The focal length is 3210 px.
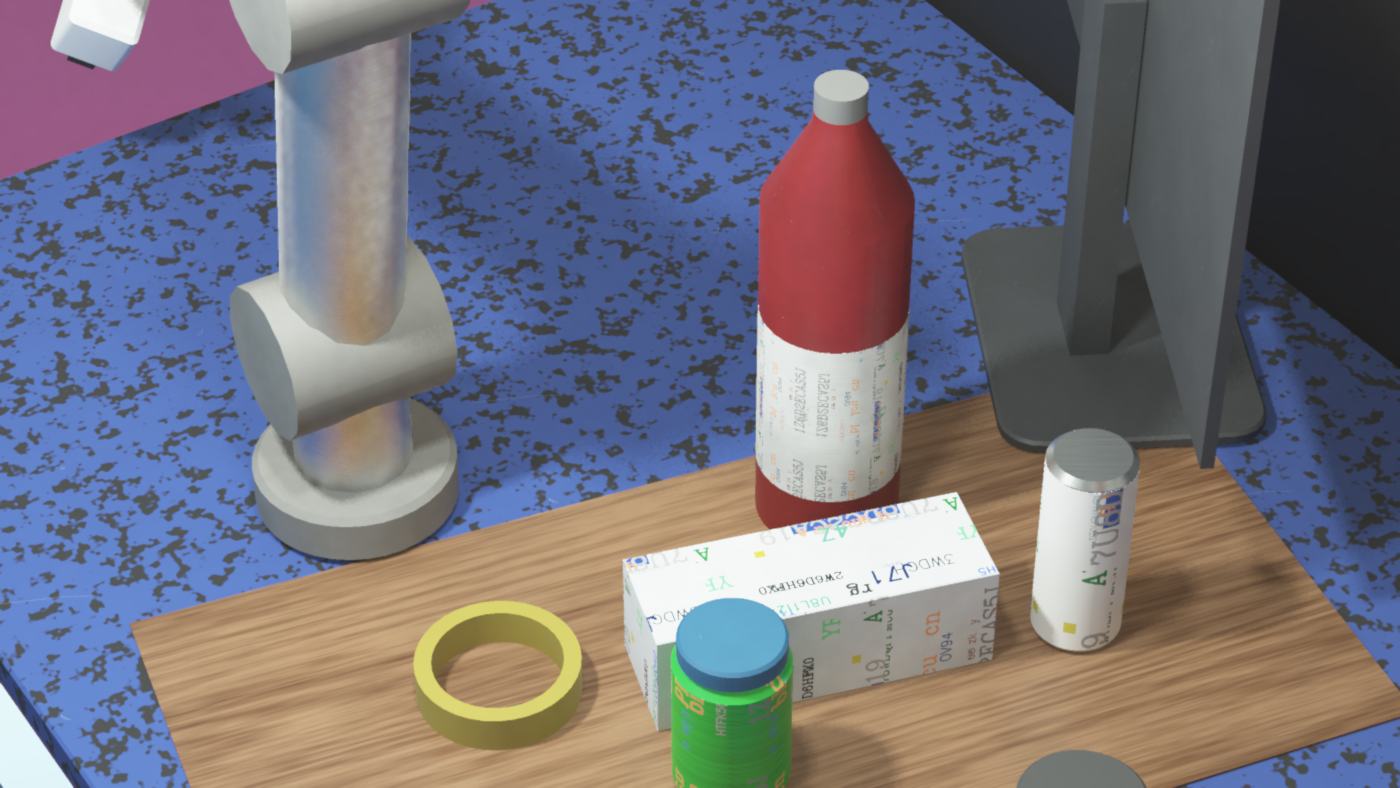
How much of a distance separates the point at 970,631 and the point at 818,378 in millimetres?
170

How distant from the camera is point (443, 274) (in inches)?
84.27

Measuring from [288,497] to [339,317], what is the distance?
0.148 m

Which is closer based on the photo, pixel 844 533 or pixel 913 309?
pixel 844 533

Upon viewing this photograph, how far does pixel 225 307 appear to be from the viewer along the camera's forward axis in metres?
2.114

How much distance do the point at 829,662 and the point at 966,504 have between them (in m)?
0.187

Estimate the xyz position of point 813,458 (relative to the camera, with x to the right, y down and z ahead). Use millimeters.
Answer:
(67, 38, 1889)

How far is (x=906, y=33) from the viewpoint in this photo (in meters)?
2.354

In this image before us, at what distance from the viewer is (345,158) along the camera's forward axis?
1730 millimetres

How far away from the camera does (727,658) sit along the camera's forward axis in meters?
1.711

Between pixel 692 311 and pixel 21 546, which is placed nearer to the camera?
pixel 21 546

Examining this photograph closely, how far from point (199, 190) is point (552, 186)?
24.3cm

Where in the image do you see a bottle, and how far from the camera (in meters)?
(832, 316), 1.817 meters

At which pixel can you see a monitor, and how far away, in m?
(1188, 224), 1.804 m

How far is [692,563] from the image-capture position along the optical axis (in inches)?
71.86

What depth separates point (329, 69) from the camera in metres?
1.680

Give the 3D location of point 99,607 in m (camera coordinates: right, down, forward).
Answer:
(-0.356, 0.126, 1.902)

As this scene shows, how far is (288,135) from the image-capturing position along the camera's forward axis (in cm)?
173.3

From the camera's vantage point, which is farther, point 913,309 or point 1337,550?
point 913,309
